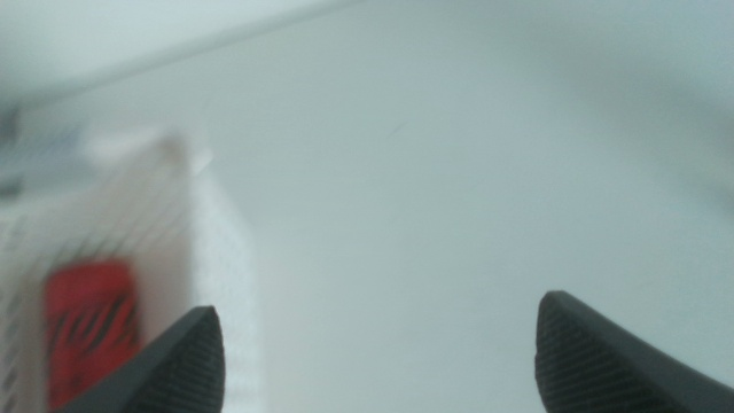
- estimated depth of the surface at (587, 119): 39.4 cm
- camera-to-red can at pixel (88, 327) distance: 34.0 cm
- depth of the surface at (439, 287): 36.3 cm
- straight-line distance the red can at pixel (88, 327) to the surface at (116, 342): 2.1 cm
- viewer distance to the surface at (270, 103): 43.0 cm
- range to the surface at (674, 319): 33.8 cm
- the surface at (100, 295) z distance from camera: 35.0 cm
